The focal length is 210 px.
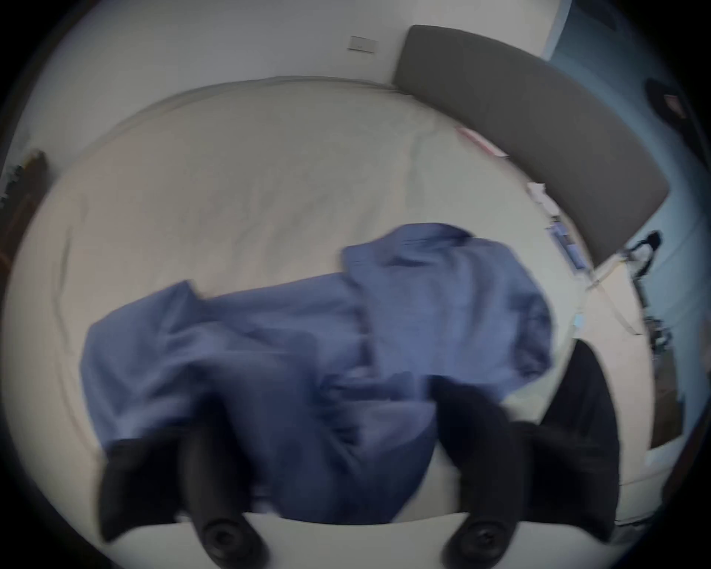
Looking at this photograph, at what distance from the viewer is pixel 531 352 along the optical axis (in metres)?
0.15

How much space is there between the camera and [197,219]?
6.87 inches

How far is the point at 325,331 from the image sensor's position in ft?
0.49

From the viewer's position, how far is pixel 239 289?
0.15m

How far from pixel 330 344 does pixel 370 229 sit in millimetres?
126

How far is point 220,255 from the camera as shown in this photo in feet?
0.53

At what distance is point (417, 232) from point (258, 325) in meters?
0.17

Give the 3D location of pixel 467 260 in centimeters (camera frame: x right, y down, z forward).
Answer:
(11.2, -2.5, 19.0)

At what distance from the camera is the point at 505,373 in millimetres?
151

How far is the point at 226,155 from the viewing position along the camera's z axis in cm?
23.8

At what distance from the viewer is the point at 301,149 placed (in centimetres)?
27.1

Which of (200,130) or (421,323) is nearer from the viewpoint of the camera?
(421,323)

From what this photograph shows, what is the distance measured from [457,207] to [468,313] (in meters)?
0.18

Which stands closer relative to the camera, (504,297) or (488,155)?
(504,297)

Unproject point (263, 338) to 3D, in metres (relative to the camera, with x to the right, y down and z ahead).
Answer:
(-0.065, 0.037, 0.136)

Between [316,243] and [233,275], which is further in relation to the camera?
[316,243]

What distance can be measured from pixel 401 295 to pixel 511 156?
2.943 ft

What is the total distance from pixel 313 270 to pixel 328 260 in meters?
0.02

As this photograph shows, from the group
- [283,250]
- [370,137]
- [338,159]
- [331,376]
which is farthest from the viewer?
[370,137]

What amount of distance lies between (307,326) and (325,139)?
0.32 metres

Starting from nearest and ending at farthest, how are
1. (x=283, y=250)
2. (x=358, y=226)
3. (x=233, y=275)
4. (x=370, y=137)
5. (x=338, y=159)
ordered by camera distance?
(x=233, y=275) → (x=283, y=250) → (x=358, y=226) → (x=338, y=159) → (x=370, y=137)

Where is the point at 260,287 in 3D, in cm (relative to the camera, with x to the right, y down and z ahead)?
(-7.6, 0.1, 15.7)

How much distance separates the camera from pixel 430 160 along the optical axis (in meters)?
0.34
